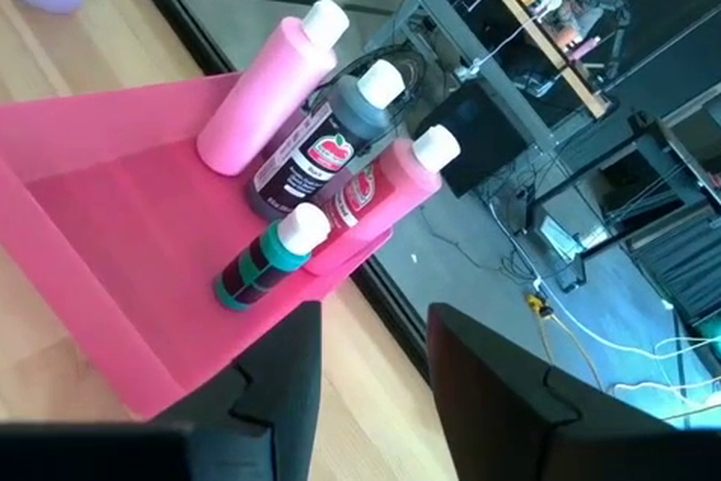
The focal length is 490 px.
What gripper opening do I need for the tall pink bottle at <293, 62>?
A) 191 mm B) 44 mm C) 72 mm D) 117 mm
B
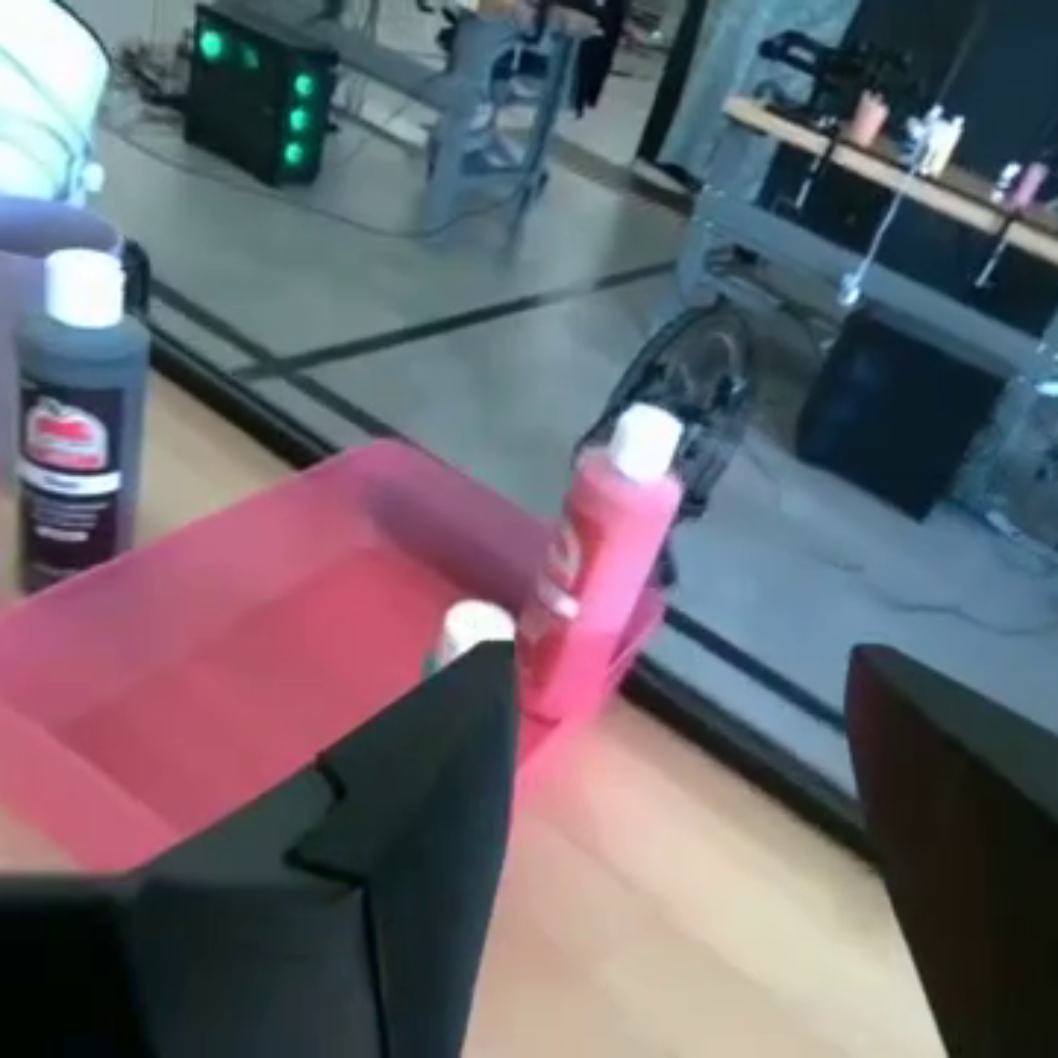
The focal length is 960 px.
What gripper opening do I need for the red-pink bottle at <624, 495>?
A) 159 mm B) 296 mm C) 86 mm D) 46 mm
D
